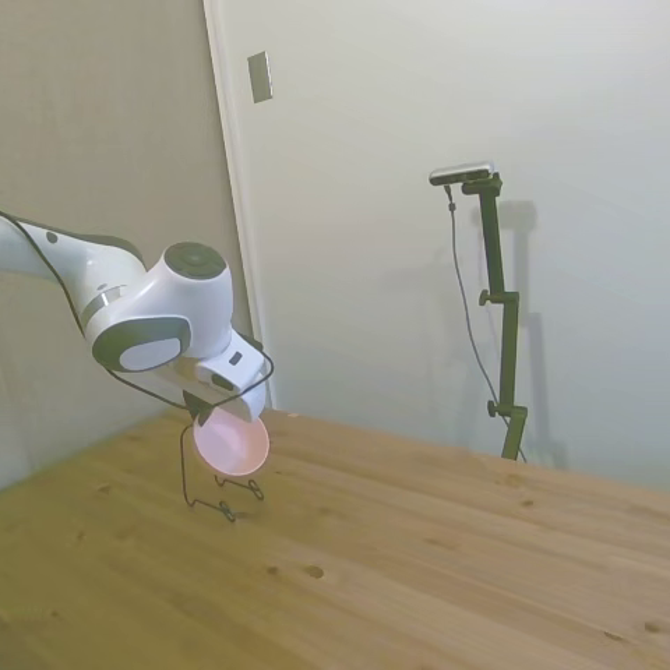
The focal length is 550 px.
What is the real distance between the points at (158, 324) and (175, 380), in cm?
20.5
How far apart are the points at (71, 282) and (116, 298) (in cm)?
8.4
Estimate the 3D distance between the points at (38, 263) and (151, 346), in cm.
15.7
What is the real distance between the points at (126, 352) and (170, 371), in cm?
18.4
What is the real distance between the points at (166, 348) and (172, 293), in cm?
6.4
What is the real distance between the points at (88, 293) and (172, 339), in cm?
10.9
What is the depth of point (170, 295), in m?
0.601
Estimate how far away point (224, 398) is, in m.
0.760
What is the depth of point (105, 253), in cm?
64.8
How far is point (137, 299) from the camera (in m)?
0.599
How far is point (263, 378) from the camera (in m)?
0.748
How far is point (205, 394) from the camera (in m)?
0.776
